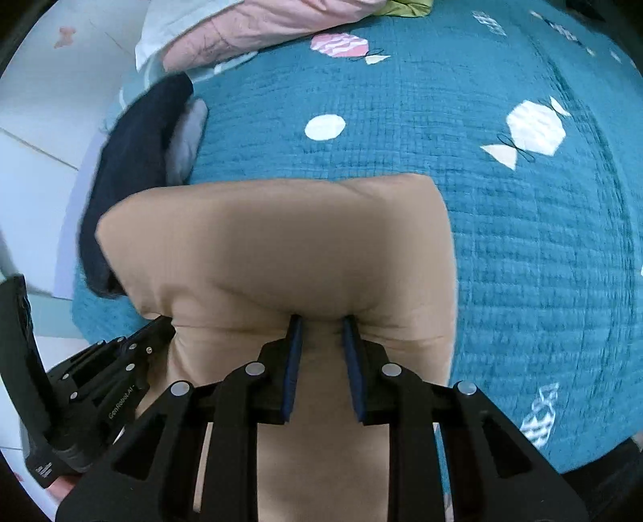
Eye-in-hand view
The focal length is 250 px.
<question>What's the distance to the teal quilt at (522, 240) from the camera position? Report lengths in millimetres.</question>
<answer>126</answer>
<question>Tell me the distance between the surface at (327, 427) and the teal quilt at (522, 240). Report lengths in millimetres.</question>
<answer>165</answer>
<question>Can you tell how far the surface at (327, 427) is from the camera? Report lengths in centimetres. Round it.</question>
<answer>10</answer>
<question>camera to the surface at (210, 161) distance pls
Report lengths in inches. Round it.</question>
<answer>9</answer>
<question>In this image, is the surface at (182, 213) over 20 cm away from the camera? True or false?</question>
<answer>false</answer>
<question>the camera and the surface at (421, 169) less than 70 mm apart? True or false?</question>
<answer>false</answer>
